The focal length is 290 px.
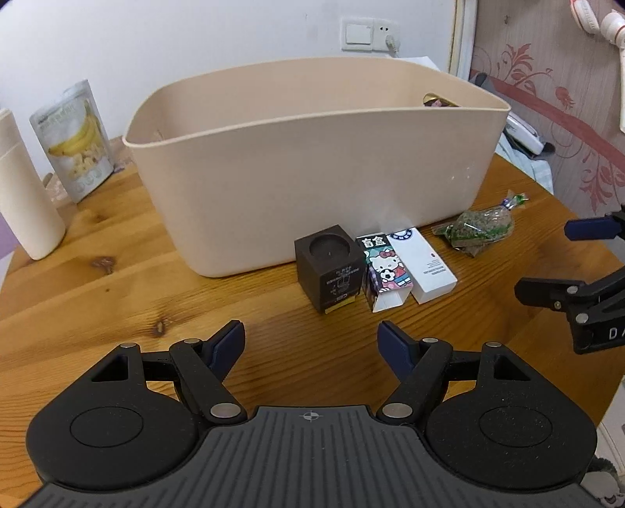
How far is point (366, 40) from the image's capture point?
54.9 cm

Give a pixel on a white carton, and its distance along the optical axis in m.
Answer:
[423,263], 0.200 m

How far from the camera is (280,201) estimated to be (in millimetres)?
162

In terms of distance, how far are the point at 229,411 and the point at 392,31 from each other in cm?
80.8

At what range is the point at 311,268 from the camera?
0.537 ft

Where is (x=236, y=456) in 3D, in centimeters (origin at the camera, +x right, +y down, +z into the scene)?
(-1.4, 3.9, 4.6)

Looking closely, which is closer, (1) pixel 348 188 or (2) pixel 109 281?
(1) pixel 348 188

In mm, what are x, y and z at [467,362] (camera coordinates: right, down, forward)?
(54, 37, 85)

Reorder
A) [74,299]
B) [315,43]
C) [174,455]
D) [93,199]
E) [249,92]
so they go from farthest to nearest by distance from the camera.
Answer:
[315,43] > [93,199] > [249,92] > [74,299] > [174,455]

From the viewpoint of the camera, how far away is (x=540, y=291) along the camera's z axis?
136 millimetres

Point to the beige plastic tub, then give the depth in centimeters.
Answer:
[312, 164], 14.9 centimeters

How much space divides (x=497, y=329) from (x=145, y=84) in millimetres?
654

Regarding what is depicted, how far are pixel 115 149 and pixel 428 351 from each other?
0.566m

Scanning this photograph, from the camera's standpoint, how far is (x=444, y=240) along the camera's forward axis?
0.772 ft

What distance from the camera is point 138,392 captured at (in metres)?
0.060

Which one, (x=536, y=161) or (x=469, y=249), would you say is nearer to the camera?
(x=469, y=249)

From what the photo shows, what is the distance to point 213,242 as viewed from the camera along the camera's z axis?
0.173m

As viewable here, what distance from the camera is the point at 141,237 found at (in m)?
0.249

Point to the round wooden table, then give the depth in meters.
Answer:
(116, 308), 0.193 meters

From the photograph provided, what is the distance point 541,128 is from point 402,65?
1.818 feet

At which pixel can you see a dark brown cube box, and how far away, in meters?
[330, 269], 0.160 meters

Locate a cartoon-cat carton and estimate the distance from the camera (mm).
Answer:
(385, 271), 185 mm
